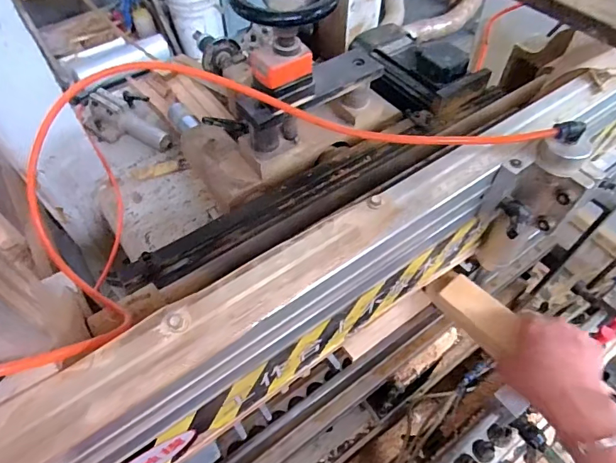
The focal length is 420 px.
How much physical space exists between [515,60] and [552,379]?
1.793 feet

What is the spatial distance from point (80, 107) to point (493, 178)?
838mm

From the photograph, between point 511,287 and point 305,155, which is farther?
point 511,287

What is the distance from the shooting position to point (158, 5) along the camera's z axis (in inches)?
95.76

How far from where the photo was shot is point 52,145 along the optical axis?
72.2 cm

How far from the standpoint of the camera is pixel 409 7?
250.6cm

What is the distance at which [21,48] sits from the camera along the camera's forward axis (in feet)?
1.940

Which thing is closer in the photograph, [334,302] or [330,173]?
[334,302]

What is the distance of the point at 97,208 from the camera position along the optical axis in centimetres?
82.9

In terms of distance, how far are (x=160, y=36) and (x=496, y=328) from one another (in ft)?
8.572

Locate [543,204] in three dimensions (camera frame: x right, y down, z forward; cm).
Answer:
(21.7, -2.5, 38.9)

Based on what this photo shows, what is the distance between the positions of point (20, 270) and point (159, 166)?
1.866 feet

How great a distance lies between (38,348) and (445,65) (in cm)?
65.7

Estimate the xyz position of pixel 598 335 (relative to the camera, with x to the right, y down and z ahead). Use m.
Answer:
(0.425, 0.152, 0.615)

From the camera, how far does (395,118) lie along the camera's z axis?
0.681m

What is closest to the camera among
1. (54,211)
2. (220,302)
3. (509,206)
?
(220,302)

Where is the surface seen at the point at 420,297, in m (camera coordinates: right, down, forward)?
(0.141, 0.083, 0.525)

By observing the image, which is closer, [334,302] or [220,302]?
[220,302]

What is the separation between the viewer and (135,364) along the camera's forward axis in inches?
9.90

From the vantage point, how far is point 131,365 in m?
0.251

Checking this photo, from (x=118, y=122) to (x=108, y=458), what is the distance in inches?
27.98

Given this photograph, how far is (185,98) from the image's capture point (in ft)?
2.999

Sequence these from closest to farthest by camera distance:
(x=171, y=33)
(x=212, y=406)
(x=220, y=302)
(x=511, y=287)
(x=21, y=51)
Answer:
(x=220, y=302), (x=212, y=406), (x=21, y=51), (x=511, y=287), (x=171, y=33)
